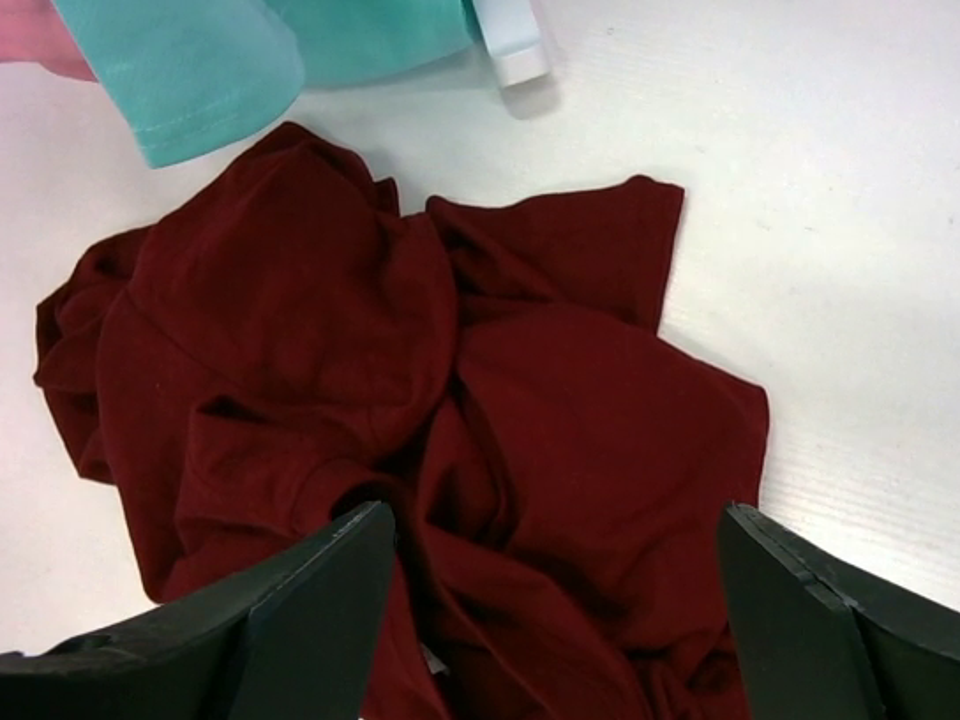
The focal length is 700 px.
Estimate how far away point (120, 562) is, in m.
0.360
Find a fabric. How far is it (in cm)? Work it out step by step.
Pixel: (262, 362)
Edges: (87, 477), (758, 484)
Size in the image = √((758 − 87)² + (484 − 477)²) = 671 px
True size ≈ 31.4 cm
Depth = focal length × true size / size in the image = 700 × 31.4 / 671 = 32.8 cm
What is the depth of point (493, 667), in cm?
32.0
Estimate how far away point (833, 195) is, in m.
0.345
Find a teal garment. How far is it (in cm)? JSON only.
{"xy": [198, 75], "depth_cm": 21.6}
